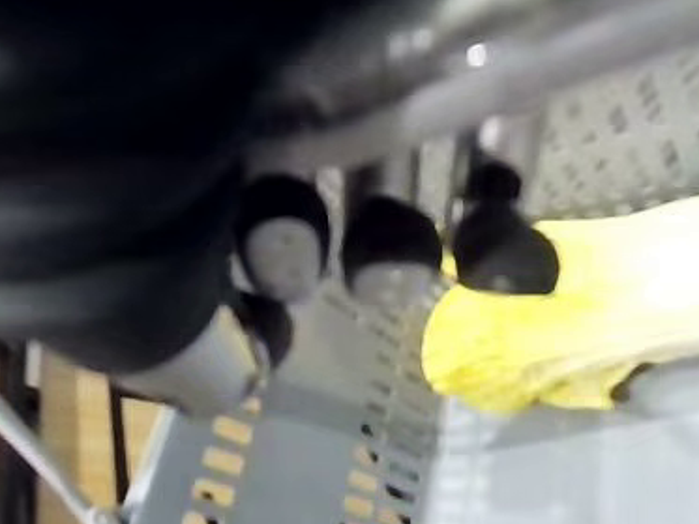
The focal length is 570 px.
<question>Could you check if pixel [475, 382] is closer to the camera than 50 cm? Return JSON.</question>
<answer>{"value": true}</answer>
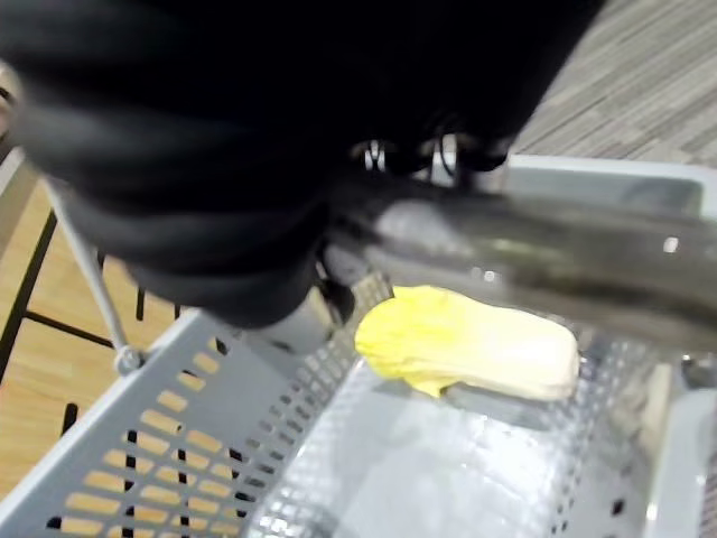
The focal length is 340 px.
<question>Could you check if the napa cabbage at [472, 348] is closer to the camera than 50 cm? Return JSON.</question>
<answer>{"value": true}</answer>
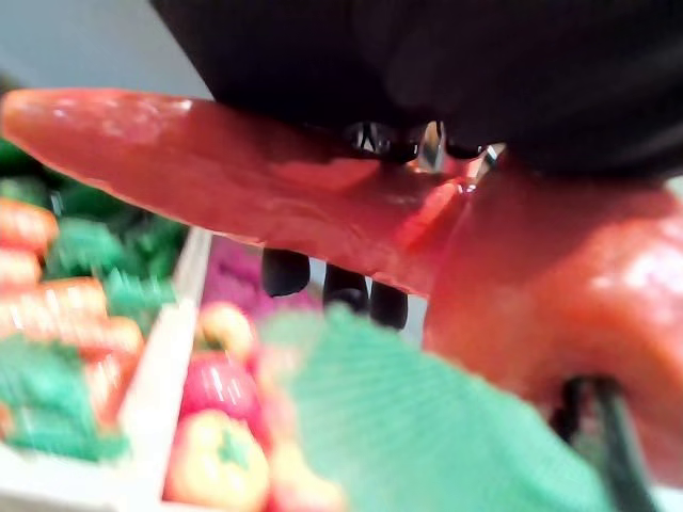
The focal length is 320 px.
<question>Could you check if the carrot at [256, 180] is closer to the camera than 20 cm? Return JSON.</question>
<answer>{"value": true}</answer>
